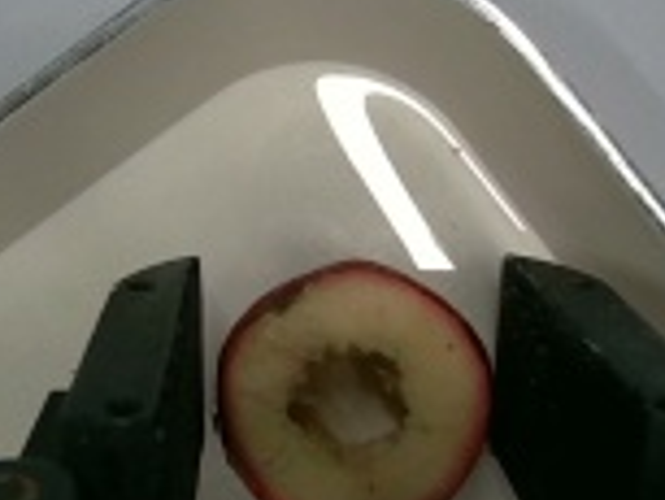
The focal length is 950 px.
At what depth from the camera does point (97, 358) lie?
0.078 metres

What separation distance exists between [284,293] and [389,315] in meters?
0.011

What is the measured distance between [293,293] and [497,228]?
0.030m

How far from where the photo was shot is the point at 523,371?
0.089 metres

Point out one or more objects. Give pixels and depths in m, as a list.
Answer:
- cored fruit slice (349, 397): 0.100 m

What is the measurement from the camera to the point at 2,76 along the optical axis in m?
0.125

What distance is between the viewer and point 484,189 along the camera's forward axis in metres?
0.117

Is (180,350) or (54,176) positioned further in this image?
(54,176)

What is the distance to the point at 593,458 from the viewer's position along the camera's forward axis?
0.077 m

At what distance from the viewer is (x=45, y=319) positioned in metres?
0.118

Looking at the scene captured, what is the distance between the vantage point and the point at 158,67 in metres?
0.112

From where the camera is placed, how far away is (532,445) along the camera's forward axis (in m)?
0.087

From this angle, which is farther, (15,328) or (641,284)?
(15,328)

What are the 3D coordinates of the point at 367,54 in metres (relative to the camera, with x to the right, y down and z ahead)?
(0.004, -0.024, 0.116)

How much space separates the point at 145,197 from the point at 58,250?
13 millimetres

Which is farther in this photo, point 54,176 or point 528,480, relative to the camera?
point 54,176

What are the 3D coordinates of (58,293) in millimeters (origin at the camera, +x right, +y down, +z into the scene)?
(-35, 6, 119)
